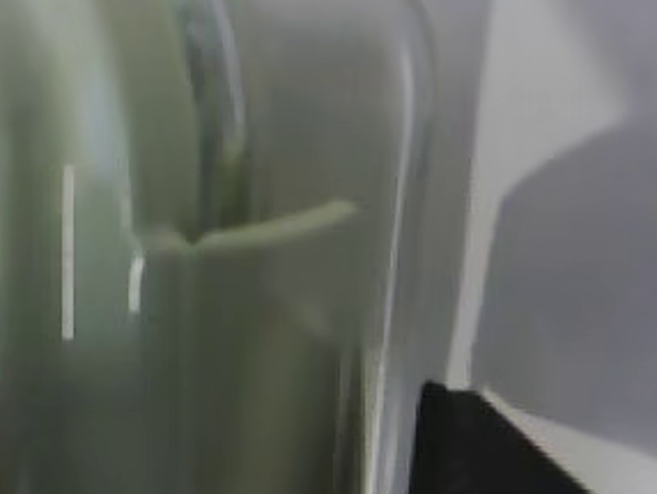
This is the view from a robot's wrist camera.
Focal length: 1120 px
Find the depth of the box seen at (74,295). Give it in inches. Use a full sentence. The picture puts the box seen at (74,295) at a depth of 3.8 in.
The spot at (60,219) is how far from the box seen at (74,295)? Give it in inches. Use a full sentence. The vector from the box seen at (74,295) to the spot at (60,219) has a length of 0.3 in.
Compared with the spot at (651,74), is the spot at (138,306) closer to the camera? Yes
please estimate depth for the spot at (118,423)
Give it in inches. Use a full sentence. From the lens, the spot at (118,423) is about 3.9 in away.
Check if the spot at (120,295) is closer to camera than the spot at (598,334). Yes
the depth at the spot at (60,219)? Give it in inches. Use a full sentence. From where the picture was taken, the spot at (60,219) is about 3.8 in away.
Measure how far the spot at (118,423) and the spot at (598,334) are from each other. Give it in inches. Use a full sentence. The actual distance between the spot at (118,423) and the spot at (598,334) is close to 2.2 in.
